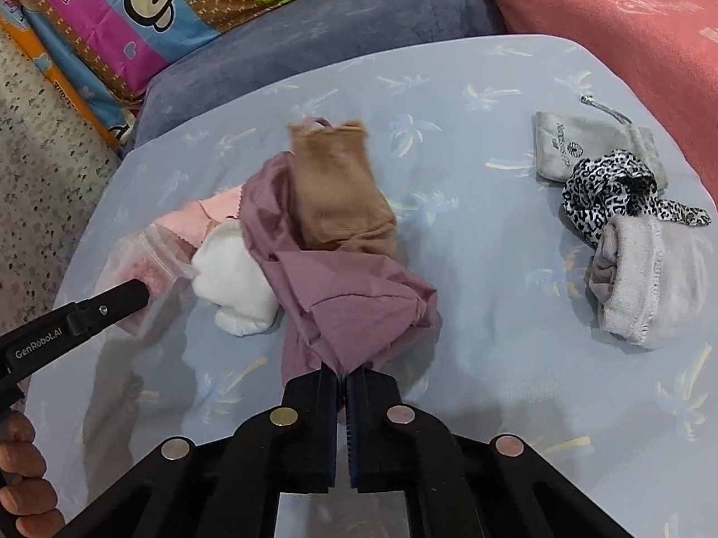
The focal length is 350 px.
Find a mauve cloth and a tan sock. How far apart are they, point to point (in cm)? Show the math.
Mauve cloth: at (339, 304), depth: about 11.8 cm
Tan sock: at (345, 192), depth: about 13.4 cm
Difference across the image: about 4.2 cm
Depth difference = 13.4 - 11.8 = 1.6 cm
Distance = sqrt(difference across the image^2 + depth difference^2) = sqrt(4.2^2 + 1.6^2) = 4.5 cm
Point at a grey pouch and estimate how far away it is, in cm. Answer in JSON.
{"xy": [579, 148], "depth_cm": 19.0}
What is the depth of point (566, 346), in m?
0.14
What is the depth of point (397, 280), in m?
0.13
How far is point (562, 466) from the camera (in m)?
0.11
